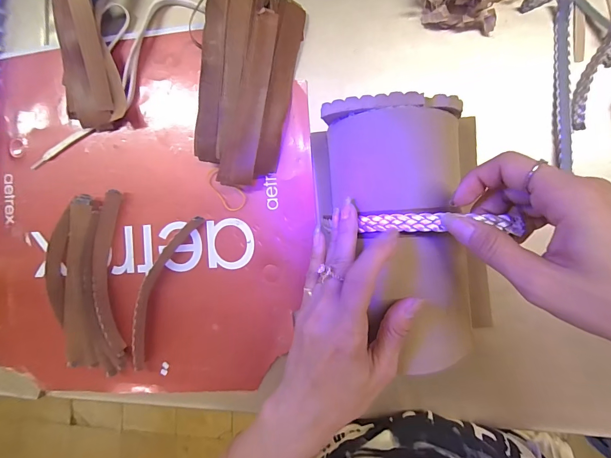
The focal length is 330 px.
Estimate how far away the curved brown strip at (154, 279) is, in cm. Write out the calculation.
Opposite edges: (197, 216), (133, 369)
Actual span ~ 18.1 cm
Apparent span = sqrt((197 - 133)**2 + (369 - 216)**2) = 166 px
Distance = focal length * actual span / apparent span = 330 * 18.1 / 166 = 36.0 cm
